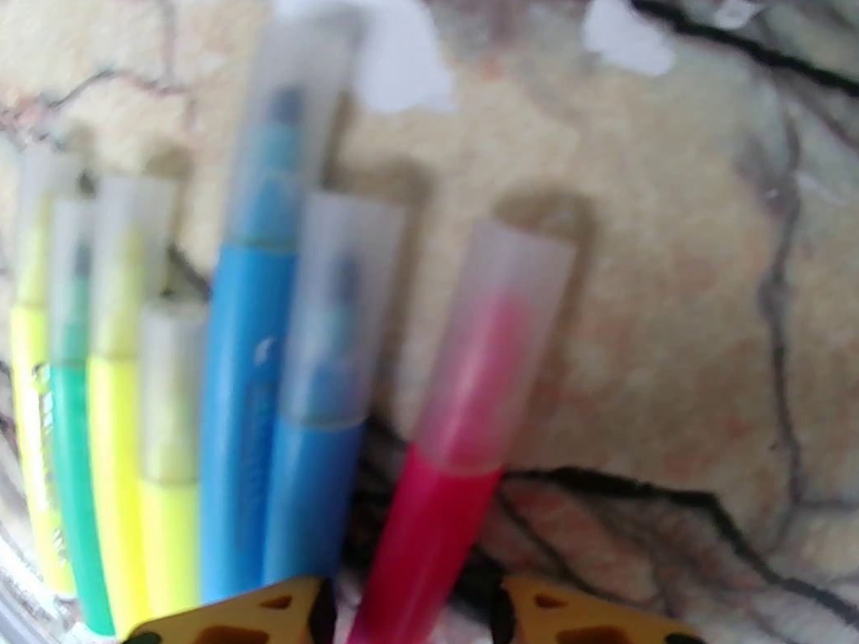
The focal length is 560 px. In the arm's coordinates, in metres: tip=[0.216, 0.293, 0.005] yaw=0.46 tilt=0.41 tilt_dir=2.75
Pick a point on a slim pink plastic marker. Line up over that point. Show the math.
Slim pink plastic marker: at (443, 508)
Where the gripper would land: (428, 558)
Error right in the image ≈ 0.004 m
Error up in the image ≈ 0.016 m
Image right, in the arm's axes = (cos(yaw), sin(yaw)) = (cos(0.46), sin(0.46)) = (0.896, 0.444)
Image up, in the arm's axes = (-sin(yaw), cos(yaw)) = (-0.444, 0.896)
Move = error right * image right + error up * image up = 0.004 * (0.896, 0.444) + 0.016 * (-0.444, 0.896) = (-0.004, 0.016) m
New position = tip + move = (0.216, 0.293) + (-0.004, 0.016) = (0.212, 0.309) m
Length of the move = sqrt((-0.004)^2 + 0.016^2) = 0.016 m
Lined up before moving (within 0.02 m)? 0.016 < 0.02, so yes
